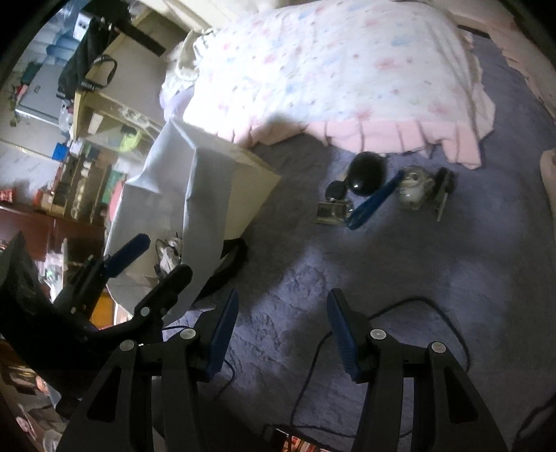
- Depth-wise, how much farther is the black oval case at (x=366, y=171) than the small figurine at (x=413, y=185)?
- roughly 0.043 m
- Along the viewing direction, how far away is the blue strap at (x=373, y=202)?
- roughly 0.248 m
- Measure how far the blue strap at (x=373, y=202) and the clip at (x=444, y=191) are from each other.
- roughly 0.100 m
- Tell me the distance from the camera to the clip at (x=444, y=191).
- roughly 0.208 m
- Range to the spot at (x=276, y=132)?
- roughly 0.339 m
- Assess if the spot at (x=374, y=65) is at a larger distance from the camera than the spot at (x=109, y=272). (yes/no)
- yes
